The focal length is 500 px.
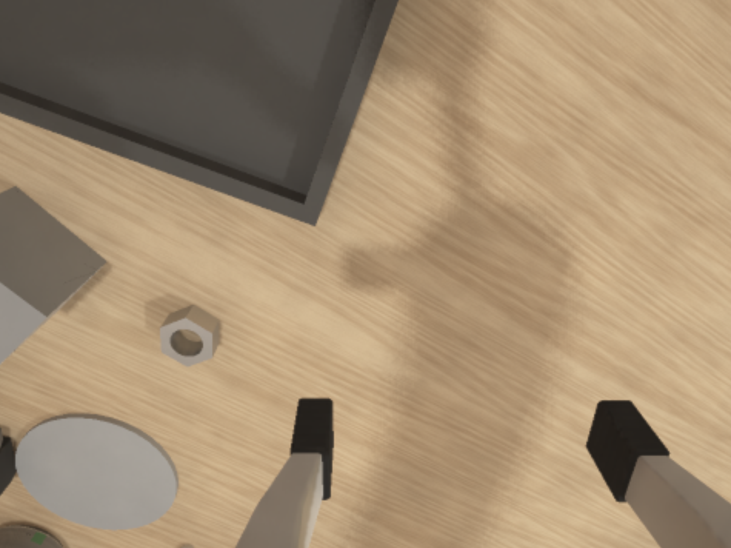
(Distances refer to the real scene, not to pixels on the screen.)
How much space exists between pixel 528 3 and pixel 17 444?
0.355 m

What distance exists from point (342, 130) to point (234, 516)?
0.855 ft

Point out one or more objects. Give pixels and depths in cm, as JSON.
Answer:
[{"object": "nut", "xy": [182, 344], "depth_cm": 25.4}, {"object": "coaster", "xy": [97, 471], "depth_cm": 29.7}]

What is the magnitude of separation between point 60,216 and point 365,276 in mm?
146

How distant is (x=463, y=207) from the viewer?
0.749 feet

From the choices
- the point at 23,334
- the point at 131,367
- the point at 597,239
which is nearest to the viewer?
the point at 23,334

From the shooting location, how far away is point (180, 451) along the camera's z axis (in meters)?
0.296

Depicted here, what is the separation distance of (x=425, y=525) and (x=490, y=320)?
0.160 m

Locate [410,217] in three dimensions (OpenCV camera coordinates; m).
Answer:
(0.021, -0.026, 0.231)

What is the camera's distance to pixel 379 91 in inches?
8.12

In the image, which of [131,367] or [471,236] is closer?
[471,236]

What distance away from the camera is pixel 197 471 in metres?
0.303

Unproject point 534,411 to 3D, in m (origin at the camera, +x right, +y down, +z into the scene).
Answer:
(0.096, 0.078, 0.282)

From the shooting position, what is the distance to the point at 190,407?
0.919 feet

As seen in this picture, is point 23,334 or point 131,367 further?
point 131,367

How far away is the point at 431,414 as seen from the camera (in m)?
0.283

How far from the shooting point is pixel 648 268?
243 mm

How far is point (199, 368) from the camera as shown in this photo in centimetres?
26.8
